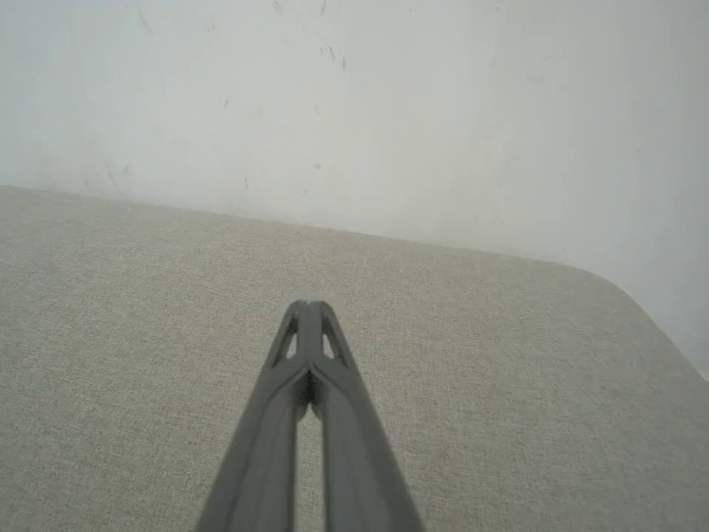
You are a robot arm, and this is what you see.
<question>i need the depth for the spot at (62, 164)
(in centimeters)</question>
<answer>About 61.1 centimeters.</answer>
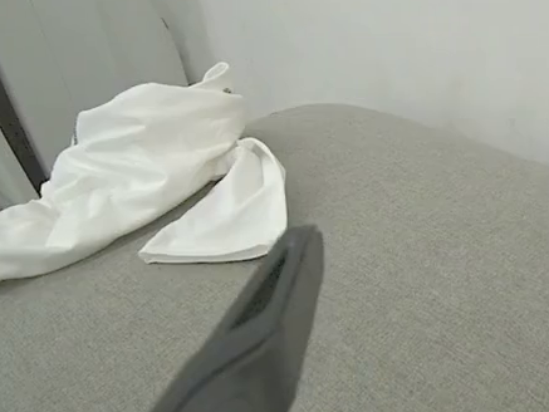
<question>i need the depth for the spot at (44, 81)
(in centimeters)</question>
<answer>About 102.4 centimeters.</answer>
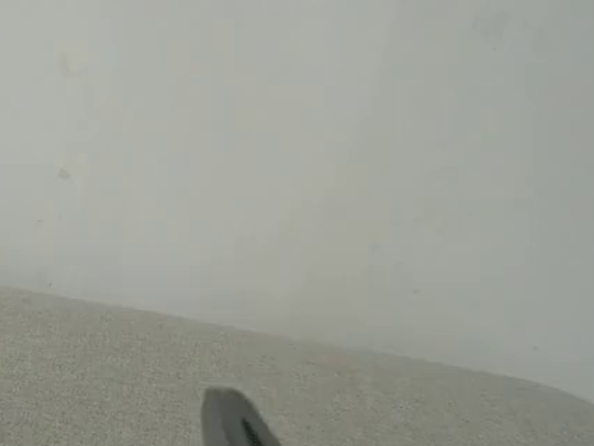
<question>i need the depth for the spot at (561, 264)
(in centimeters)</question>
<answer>About 66.5 centimeters.</answer>
